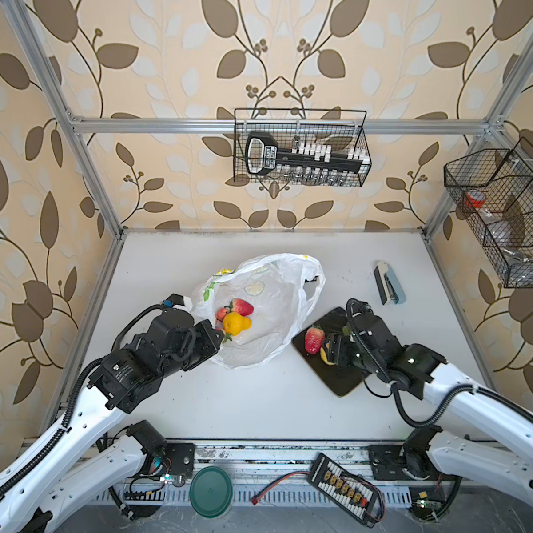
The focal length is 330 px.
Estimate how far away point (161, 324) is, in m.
0.51
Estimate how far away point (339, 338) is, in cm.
72.2
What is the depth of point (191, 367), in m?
0.65
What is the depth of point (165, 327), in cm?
50.6
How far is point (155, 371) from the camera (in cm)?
52.0
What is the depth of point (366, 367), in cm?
65.7
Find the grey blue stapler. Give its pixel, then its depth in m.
(386, 281), 1.044 m
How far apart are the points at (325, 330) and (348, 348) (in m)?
0.19
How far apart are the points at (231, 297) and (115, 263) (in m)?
0.45
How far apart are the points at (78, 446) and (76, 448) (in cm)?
0.4
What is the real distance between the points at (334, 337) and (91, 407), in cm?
49.7
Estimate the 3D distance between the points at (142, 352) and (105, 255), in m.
0.81
